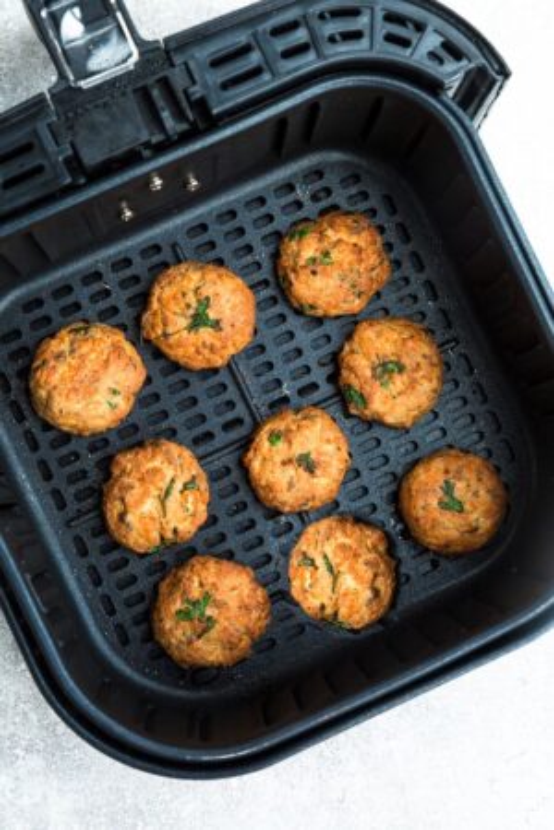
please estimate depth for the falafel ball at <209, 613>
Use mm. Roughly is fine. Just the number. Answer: 639
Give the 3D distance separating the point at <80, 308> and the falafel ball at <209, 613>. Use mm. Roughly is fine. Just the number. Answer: 144
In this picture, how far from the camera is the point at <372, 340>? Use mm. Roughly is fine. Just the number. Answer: 648
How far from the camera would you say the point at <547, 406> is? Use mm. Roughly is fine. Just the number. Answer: 649
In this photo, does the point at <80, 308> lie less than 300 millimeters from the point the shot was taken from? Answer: No
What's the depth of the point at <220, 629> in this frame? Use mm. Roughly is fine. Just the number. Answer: 639
